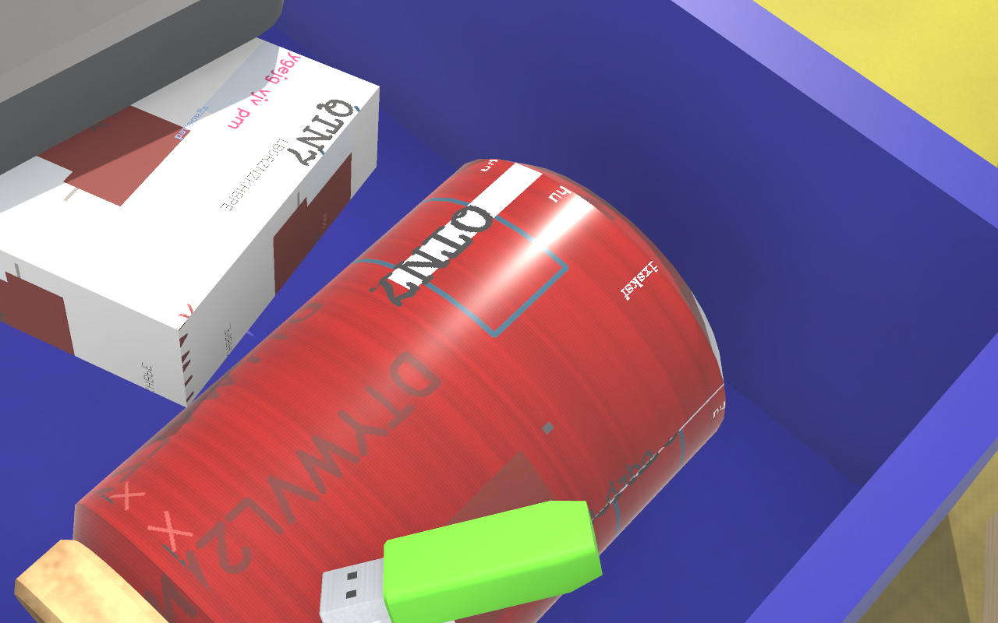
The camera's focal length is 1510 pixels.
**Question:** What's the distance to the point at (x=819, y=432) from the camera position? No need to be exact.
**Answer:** About 36 centimetres.

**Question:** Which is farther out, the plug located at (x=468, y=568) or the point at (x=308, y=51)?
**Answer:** The point at (x=308, y=51).

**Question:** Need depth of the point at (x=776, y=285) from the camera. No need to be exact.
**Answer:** About 33 centimetres.

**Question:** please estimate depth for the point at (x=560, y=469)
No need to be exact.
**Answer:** About 29 centimetres.

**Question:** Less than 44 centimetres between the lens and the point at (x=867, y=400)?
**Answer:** Yes.

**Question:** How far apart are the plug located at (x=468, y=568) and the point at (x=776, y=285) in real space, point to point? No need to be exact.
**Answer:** About 11 centimetres.

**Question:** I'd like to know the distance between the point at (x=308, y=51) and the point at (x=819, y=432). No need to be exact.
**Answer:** About 18 centimetres.

